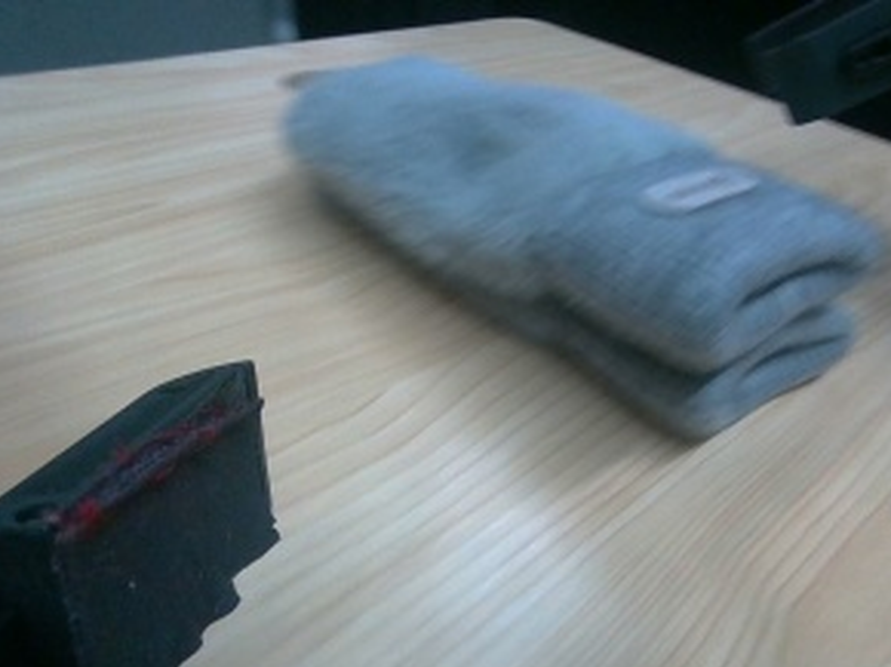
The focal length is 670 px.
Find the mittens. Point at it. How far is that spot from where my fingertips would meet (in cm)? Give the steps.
Where the fingertips would meet: at (579, 413), depth ≈ 11.4 cm
Mittens: at (563, 216), depth ≈ 19.4 cm
Ahead = object depth - fingertip depth = 19.4 - 11.4 = 8.0 cm
Right of the fingertips ≈ 0.2 cm
Down from the fingertips ≈ -5.2 cm
Straight-line distance = sqrt(ahead^2 + right^2 + down^2) = sqrt(8.0^2 + 0.2^2 + (-5.2)^2) = 9.5 cm
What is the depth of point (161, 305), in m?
0.222
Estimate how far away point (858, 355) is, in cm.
23.8
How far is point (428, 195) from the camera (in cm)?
23.2
